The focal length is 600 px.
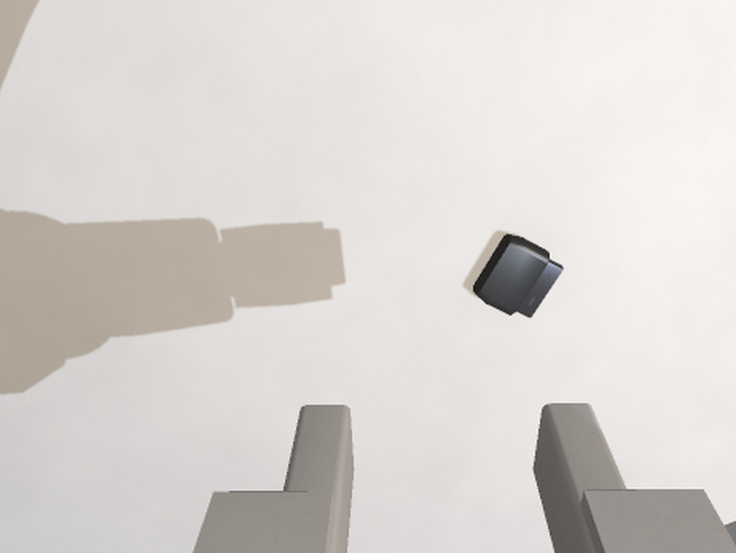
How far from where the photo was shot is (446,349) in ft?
0.828

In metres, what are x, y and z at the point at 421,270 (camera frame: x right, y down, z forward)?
(0.022, -0.002, 0.239)

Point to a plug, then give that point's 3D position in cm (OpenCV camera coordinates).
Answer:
(516, 276), at (5.8, 0.0, 23.1)

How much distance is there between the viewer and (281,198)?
22.6 cm

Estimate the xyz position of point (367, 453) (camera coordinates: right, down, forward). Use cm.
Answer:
(0.0, 8.1, 26.9)

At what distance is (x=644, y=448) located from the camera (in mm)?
278

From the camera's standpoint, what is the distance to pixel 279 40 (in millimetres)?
207

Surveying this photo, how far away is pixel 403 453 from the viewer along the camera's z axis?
0.886 ft

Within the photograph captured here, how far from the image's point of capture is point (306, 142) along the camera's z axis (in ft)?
0.720

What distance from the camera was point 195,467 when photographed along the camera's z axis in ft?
0.874

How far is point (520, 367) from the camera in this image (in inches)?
10.14
